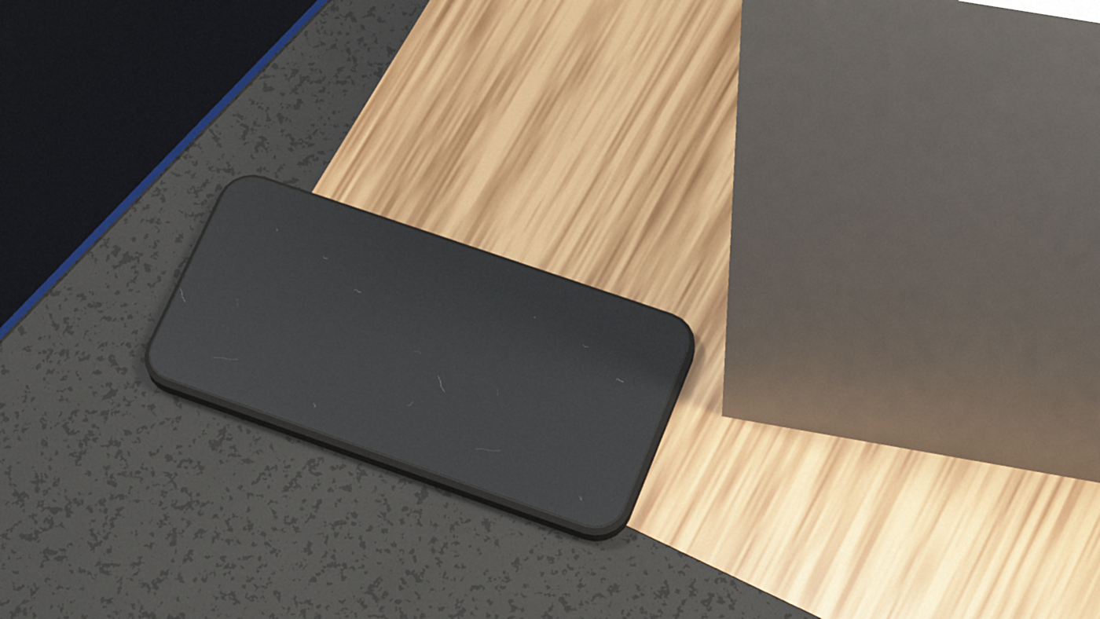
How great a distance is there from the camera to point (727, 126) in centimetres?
86.9

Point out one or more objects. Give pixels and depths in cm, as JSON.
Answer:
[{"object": "phone", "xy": [423, 356], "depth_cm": 83.3}]

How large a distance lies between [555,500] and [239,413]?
94mm

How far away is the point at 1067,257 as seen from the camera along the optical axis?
698 millimetres

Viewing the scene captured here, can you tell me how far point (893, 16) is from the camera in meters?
0.61

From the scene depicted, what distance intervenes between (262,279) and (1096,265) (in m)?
0.26

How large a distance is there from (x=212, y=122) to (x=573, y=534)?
17.2cm

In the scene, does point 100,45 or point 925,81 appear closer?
point 925,81

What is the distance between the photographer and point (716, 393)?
834mm

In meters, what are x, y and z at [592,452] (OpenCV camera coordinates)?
(0.012, 0.040, 0.819)

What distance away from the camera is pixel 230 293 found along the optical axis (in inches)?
33.19

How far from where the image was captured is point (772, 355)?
785mm

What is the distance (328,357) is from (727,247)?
0.12 metres

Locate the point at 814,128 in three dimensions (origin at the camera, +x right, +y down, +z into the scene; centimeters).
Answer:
(6.0, -4.1, 66.5)

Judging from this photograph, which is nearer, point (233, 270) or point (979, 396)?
point (979, 396)

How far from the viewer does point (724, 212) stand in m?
0.86

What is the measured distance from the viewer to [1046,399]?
2.541 feet

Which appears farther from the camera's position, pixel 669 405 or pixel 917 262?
pixel 669 405
